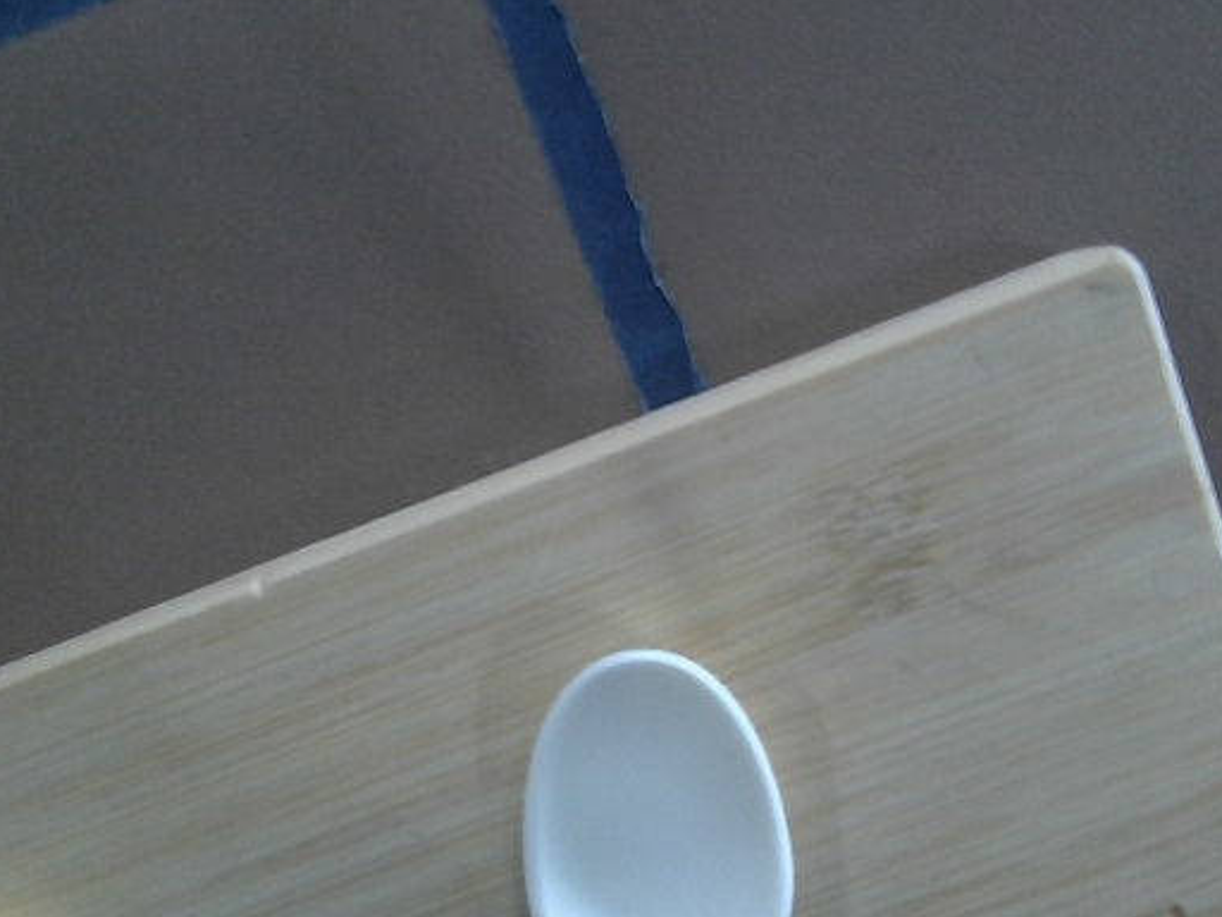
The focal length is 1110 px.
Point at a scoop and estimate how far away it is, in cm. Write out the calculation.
Pixel: (659, 879)
Opposite edges: (526, 870), (791, 870)
Span in pixels = 791 - 526 = 265 px
Real span ≈ 3.5 cm
Distance = focal length × real span / span in pixels = 1110 × 3.5 / 265 = 14.7 cm
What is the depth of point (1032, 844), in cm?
14.9
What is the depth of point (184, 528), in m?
0.155
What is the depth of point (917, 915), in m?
0.150
